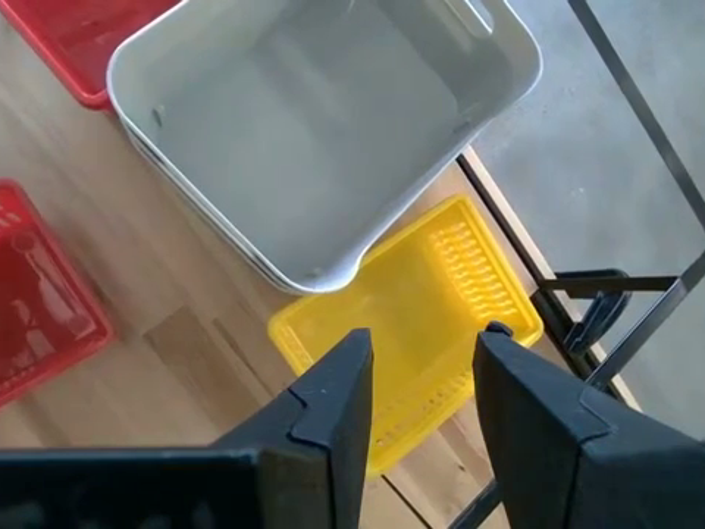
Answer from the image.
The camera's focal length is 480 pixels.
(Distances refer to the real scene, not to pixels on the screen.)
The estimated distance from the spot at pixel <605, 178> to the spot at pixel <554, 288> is 137.2 cm.
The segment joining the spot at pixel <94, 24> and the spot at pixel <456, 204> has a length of 30.1 cm.
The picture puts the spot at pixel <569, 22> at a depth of 157.8 cm.
